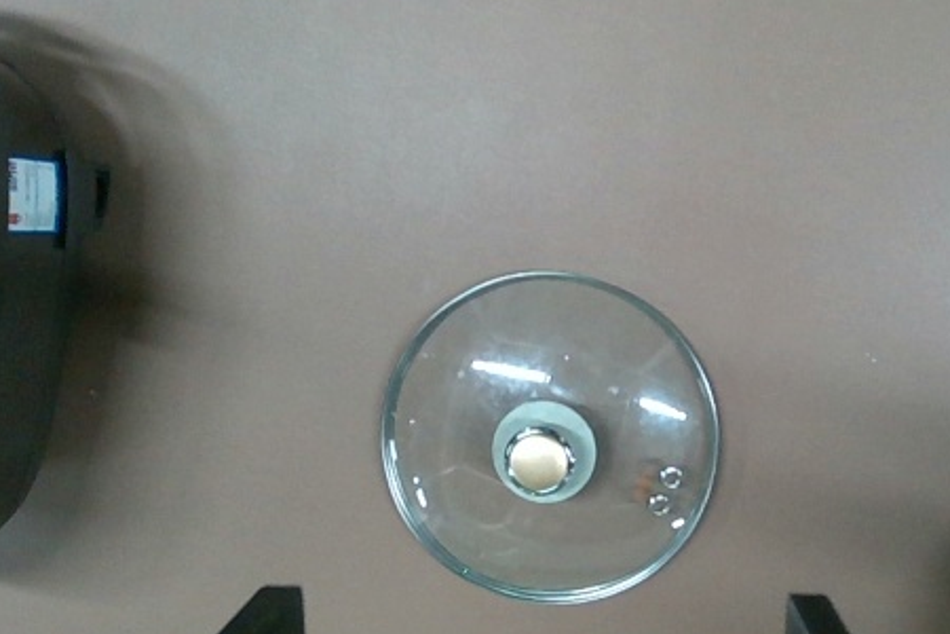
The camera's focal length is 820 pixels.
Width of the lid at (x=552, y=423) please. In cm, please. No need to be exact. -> 24 cm
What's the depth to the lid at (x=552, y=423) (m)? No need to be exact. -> 0.54 m
